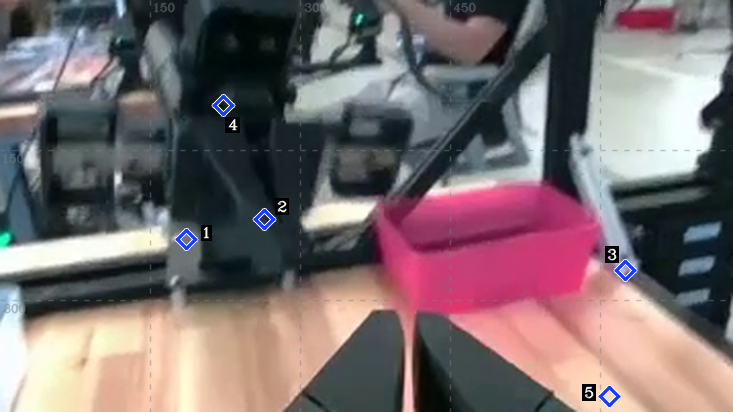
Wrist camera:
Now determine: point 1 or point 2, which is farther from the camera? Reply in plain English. Probably point 1.
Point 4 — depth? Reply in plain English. Close to 32.9 cm.
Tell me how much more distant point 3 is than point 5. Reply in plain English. It's 17.0 cm farther away.
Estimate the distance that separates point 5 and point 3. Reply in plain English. My estimate is 20.1 cm.
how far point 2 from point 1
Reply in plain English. Around 38.5 cm, point to point.
